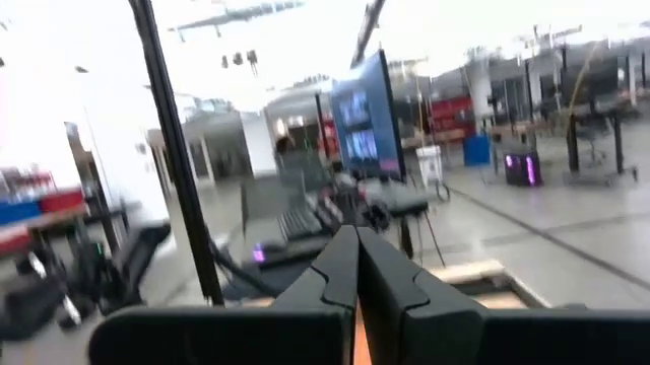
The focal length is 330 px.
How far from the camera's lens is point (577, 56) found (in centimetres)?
459.1

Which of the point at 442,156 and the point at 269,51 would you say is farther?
the point at 442,156

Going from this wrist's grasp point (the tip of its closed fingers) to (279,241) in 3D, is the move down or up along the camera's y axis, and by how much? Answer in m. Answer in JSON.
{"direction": "down", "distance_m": 0.194}

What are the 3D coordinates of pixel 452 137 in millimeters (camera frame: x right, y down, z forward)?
(2076, -774, 5370)

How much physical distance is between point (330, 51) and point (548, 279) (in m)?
3.504

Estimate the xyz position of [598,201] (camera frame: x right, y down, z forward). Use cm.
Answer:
(297.6, 17.9, 355.4)

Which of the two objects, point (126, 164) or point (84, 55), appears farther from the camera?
point (126, 164)

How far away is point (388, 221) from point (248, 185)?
5.321ft

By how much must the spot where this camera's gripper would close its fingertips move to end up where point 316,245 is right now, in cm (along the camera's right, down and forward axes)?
(-4.3, 20.4, 109.0)

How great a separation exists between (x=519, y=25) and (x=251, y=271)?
5.399 meters

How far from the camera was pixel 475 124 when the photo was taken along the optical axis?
5331 millimetres

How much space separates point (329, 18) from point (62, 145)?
341.2 centimetres

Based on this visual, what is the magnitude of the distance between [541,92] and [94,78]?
5.907 metres

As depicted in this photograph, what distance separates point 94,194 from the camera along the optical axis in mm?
3707

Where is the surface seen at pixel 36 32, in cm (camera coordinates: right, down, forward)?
(-279.1, -146.8, 316.2)

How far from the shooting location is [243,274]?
2.626ft

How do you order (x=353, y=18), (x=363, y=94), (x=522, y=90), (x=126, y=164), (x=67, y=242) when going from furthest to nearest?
(x=522, y=90), (x=353, y=18), (x=126, y=164), (x=67, y=242), (x=363, y=94)

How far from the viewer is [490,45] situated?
4876 millimetres

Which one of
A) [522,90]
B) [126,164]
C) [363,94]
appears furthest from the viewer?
[522,90]

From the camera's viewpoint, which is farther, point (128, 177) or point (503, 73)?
point (503, 73)

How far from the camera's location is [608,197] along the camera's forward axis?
362.9 centimetres

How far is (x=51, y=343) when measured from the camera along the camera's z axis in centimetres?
257.7

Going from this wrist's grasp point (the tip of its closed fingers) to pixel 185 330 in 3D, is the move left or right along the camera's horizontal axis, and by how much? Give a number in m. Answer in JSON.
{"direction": "left", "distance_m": 0.025}

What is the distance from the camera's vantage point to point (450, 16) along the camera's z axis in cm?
476.0

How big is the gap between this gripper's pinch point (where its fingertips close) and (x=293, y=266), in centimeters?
112.4

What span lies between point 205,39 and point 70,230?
2.674m

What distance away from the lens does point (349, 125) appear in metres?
1.455
